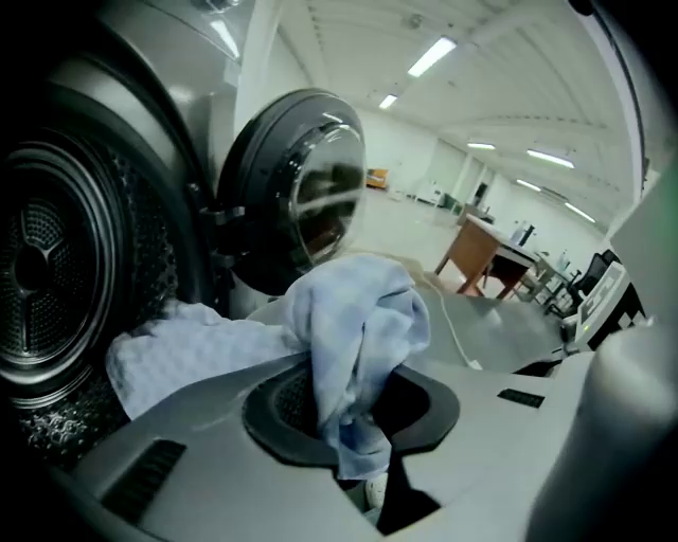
1. Could you figure out which of the point at (369,160) and the point at (359,199) is farther away?
point at (369,160)
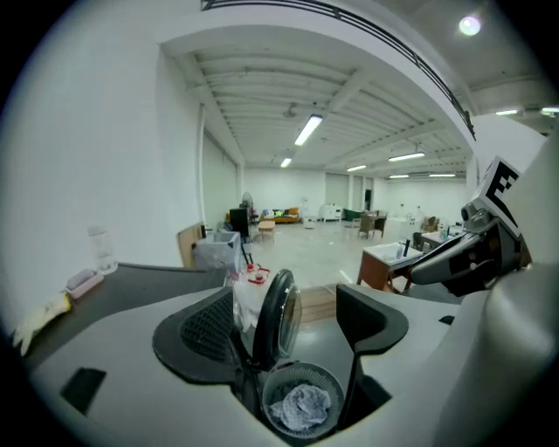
2. Could you figure out which of the point at (306,298) and the point at (374,157) is farther away?
point at (374,157)
